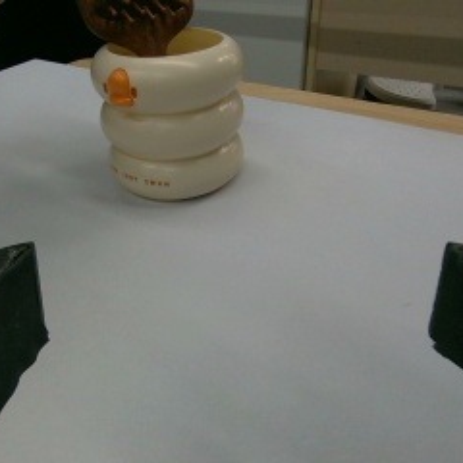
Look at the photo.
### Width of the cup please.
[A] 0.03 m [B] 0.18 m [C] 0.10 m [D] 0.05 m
[C]

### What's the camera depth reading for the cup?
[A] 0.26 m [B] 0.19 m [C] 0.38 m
[A]

